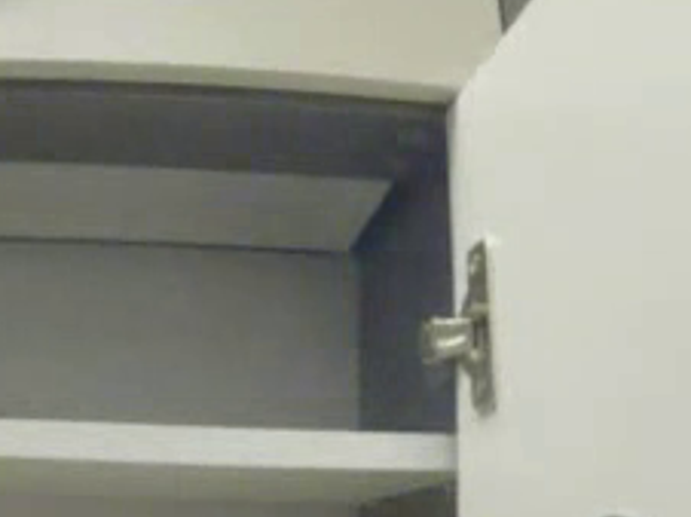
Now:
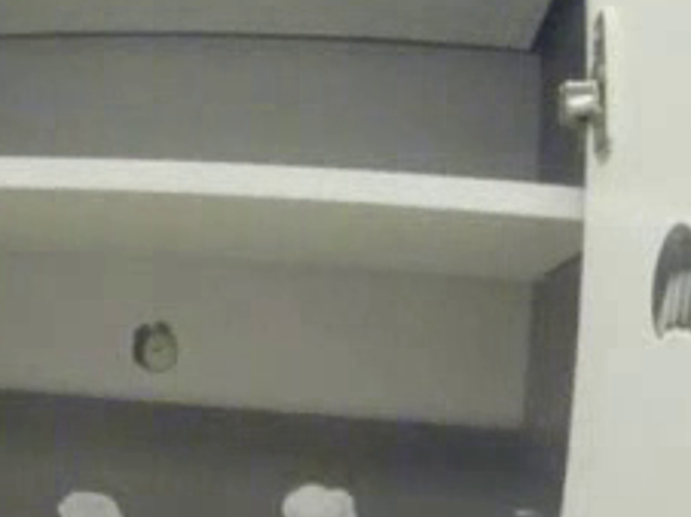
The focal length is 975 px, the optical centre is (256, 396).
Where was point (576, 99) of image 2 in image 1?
[443, 338]
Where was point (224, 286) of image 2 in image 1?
[24, 516]
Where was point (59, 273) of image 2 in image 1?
out of view
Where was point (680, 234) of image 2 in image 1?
out of view
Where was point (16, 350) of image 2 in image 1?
out of view
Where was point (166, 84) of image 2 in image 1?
out of view
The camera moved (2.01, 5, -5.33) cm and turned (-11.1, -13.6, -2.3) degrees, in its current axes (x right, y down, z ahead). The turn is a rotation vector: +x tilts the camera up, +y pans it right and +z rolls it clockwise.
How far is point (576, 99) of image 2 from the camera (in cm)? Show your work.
Same point in image 1: (443, 338)
Lens distortion: too large to triangulate
Depth ≈ 34.4 cm
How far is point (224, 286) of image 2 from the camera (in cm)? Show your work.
Same point in image 1: (24, 516)
Lens distortion: too large to triangulate
Depth ≈ 66.6 cm
